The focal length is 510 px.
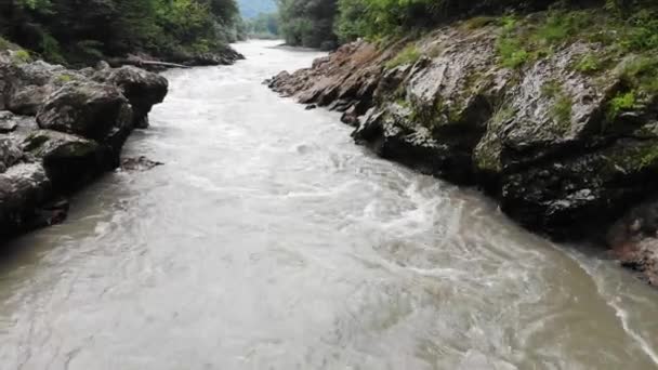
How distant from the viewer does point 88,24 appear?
872 inches

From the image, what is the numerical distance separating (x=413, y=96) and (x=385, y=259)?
15.9ft

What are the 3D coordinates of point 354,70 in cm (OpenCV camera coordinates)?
(83, -375, 1678)

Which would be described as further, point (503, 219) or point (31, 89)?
point (31, 89)

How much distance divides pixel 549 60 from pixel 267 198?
193 inches

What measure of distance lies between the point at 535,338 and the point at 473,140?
4.46 meters

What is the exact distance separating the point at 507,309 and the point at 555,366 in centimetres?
83

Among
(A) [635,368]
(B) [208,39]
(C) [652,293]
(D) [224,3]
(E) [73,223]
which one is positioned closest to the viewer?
(A) [635,368]

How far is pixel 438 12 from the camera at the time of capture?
13531 mm

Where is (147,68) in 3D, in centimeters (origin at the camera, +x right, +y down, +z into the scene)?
(-894, -574, 2522)

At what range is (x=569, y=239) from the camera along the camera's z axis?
648 cm

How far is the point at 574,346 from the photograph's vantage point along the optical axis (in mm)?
4555

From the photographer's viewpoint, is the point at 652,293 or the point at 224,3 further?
the point at 224,3

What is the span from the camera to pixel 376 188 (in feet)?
28.5

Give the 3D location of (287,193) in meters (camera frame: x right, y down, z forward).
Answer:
(-0.70, 0.14, 8.53)

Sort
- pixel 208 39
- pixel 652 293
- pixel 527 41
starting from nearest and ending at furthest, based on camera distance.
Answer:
pixel 652 293
pixel 527 41
pixel 208 39

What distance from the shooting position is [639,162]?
5949mm

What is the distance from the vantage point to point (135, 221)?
7.17m

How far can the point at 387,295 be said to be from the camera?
17.6 ft

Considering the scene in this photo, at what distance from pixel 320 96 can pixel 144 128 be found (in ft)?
19.2

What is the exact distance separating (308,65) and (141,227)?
81.2 feet

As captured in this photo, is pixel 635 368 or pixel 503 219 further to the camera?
pixel 503 219

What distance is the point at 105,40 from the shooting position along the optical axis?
79.0 ft
